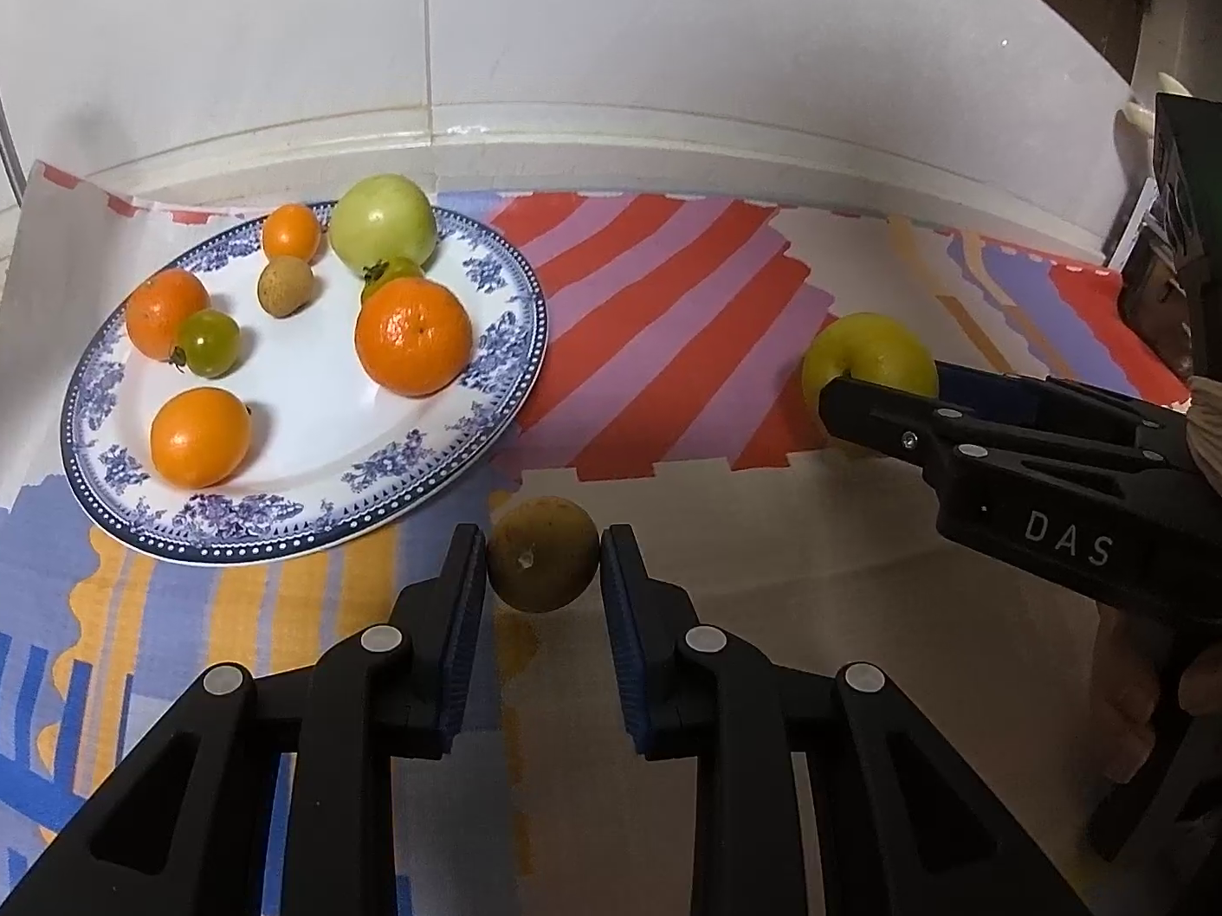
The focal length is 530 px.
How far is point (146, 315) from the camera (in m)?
0.18
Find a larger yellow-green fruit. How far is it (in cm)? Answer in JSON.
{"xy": [863, 345], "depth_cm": 15.1}
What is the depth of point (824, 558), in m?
0.15
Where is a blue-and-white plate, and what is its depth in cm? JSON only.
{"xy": [343, 455], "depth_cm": 16.6}
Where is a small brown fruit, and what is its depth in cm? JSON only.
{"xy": [546, 545], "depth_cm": 11.3}
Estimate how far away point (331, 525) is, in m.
0.14
